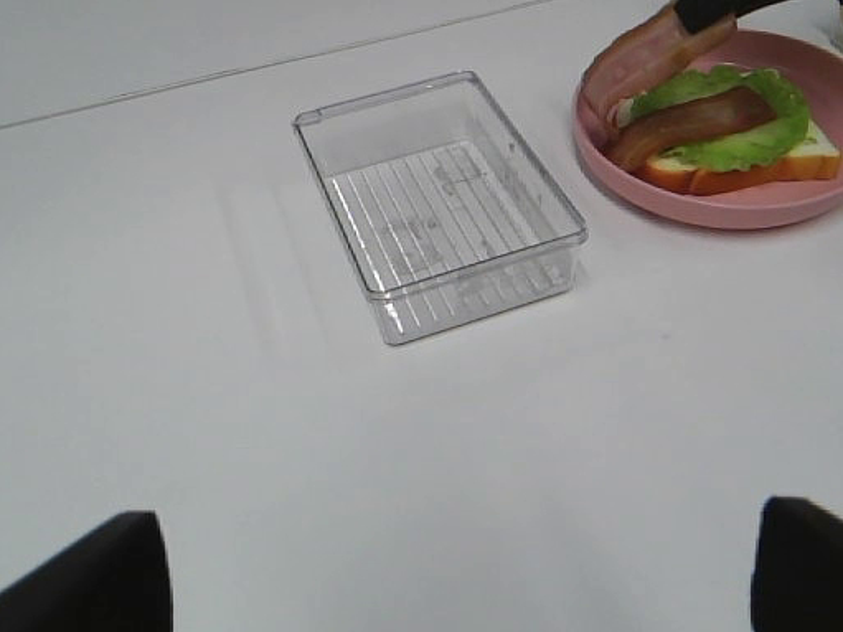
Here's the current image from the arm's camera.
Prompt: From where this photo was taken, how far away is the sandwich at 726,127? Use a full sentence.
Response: Judging by eye, the sandwich at 726,127 is 21.4 inches from the camera.

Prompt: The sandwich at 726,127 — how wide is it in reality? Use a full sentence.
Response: The real-world width of the sandwich at 726,127 is close to 5.2 inches.

